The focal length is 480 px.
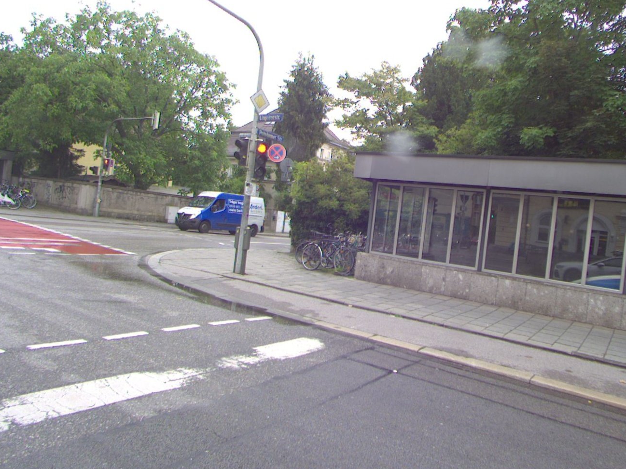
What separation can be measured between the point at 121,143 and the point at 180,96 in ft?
18.0

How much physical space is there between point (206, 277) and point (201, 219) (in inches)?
678

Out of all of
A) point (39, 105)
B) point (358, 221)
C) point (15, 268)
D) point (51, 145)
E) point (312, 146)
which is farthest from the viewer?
point (312, 146)

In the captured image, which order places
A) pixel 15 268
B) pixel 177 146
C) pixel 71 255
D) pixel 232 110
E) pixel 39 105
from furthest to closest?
pixel 232 110, pixel 177 146, pixel 39 105, pixel 71 255, pixel 15 268

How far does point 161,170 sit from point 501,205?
972 inches

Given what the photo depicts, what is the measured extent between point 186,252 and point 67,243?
10.4ft

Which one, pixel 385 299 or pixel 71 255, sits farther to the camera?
pixel 71 255

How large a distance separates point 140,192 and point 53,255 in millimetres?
20663

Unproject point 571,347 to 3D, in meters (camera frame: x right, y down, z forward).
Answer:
(3.90, 1.66, 6.82)

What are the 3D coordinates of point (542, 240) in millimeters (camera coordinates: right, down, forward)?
(6531, 163, 12889)

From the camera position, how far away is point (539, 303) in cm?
923

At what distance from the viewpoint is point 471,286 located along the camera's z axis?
33.2 ft

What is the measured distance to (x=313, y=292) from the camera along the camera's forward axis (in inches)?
382

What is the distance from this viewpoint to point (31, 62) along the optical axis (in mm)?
27770

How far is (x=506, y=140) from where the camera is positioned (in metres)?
13.3

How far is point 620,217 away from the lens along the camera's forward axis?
1169 centimetres

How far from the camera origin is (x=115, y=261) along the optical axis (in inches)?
460

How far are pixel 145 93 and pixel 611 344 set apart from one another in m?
27.8

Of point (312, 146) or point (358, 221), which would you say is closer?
point (358, 221)

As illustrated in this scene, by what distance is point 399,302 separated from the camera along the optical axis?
929 cm

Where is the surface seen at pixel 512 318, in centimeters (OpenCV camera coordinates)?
(376, 153, 861)

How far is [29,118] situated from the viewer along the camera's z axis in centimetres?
2744
